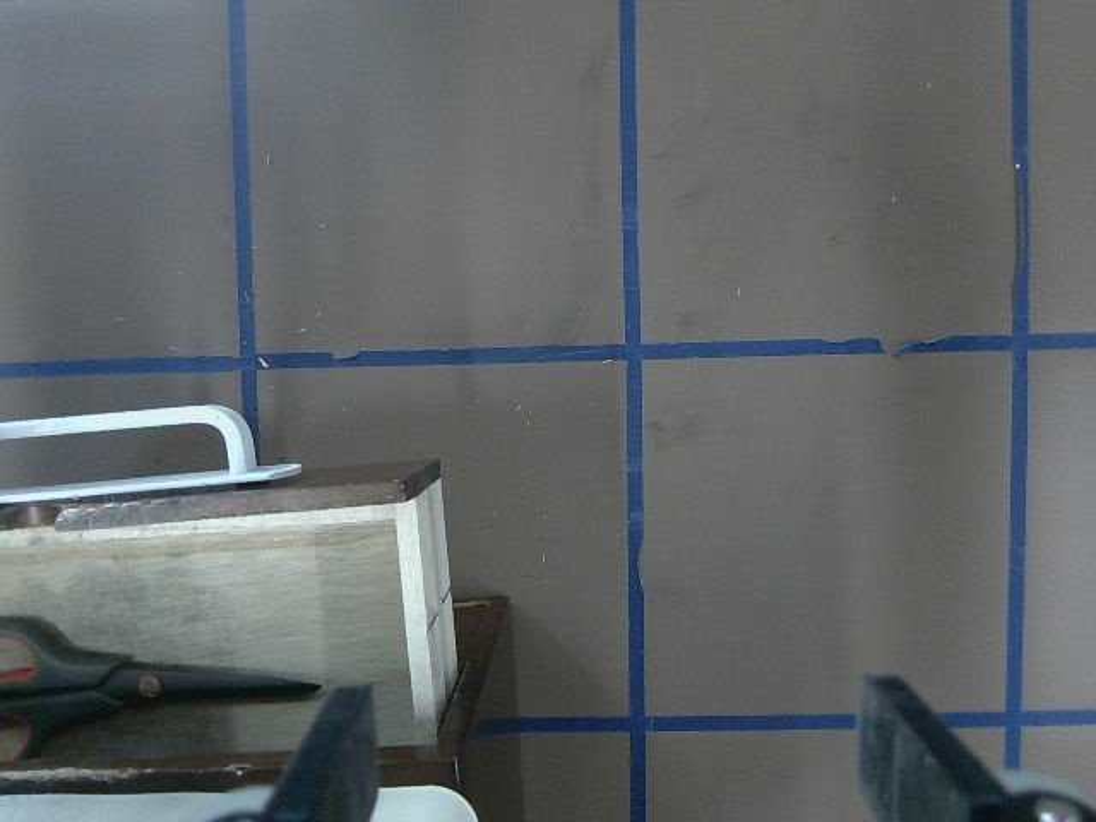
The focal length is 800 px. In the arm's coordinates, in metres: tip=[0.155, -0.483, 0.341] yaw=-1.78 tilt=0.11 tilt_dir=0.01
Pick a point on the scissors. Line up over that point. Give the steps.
Scissors: pixel (59, 685)
Where the gripper would land: (590, 508)
Gap right in the picture ~ -0.263 m
Gap up in the picture ~ -0.068 m
Picture right, in the arm's axes = (cos(yaw), sin(yaw)) = (cos(-1.78), sin(-1.78)) = (-0.208, -0.978)
Picture up, in the arm's axes = (-sin(yaw), cos(yaw)) = (0.978, -0.208)
Move = gap right * picture right + gap up * picture up = -0.263 * (-0.208, -0.978) + (-0.068) * (0.978, -0.208) = (-0.012, 0.271) m
Target = tip + move = (0.155, -0.483) + (-0.012, 0.271) = (0.143, -0.212) m
Length of the move = sqrt((-0.012)**2 + 0.271**2) = 0.271 m
Lined up before moving (within 0.02 m)? 0.271 >= 0.02, so no
